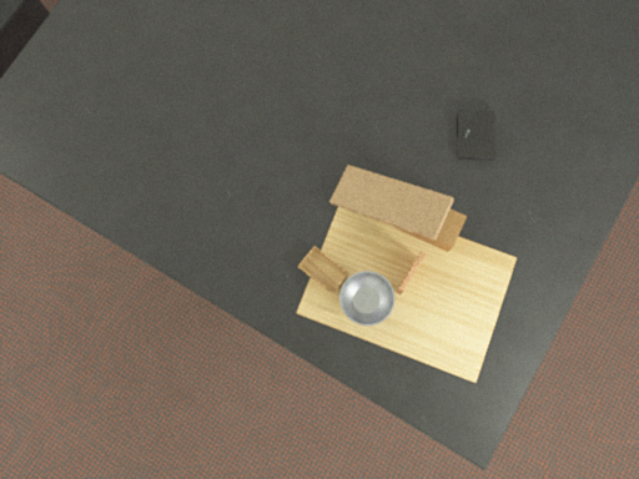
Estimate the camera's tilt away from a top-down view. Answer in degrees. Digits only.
12
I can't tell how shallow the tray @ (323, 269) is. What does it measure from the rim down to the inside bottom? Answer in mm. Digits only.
10
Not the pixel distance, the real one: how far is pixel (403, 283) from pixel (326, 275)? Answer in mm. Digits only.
143
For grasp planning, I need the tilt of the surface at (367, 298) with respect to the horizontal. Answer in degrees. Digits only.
0
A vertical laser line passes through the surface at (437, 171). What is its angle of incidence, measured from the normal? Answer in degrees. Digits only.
0
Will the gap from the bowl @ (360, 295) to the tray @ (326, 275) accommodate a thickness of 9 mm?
yes
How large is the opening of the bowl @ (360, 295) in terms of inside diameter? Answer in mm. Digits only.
89
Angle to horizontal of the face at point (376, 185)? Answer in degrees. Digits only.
21
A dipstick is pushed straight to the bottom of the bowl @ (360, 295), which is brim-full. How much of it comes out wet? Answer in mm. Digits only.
26
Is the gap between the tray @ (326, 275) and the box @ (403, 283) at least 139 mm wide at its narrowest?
no
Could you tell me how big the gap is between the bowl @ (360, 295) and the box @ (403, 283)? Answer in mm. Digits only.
7
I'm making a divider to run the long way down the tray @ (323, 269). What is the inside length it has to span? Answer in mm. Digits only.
74
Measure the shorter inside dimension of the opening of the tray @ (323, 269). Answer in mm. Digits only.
43
